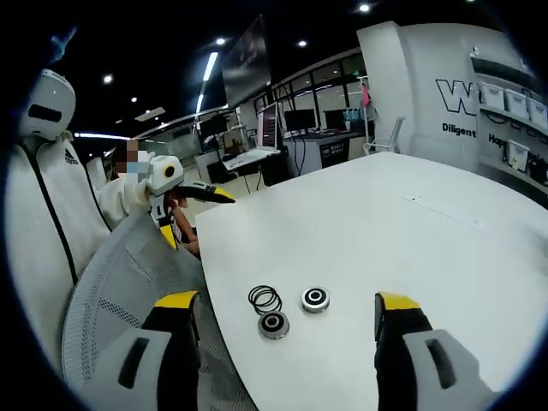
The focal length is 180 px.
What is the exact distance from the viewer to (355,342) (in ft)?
0.568

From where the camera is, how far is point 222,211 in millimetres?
614

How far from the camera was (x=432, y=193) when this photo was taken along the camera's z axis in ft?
1.474

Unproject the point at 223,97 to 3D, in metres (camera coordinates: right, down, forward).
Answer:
(-1.797, -3.455, 4.517)

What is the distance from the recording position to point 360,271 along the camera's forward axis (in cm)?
28.2

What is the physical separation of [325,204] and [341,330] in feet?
1.234

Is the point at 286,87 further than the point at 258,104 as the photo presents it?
No

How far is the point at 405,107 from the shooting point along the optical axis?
165.7cm

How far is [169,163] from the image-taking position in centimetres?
28.6

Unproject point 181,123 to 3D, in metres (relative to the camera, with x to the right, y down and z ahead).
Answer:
(-3.242, -2.796, 4.673)

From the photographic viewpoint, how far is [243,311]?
25.2cm

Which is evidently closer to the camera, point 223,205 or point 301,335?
point 301,335

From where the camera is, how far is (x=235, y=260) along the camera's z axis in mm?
370

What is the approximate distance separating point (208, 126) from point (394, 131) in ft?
11.324

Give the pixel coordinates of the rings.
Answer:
(265, 300)

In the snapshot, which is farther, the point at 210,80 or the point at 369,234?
the point at 210,80

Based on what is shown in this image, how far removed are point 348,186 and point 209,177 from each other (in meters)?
3.907

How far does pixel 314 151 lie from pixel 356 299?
2177 mm
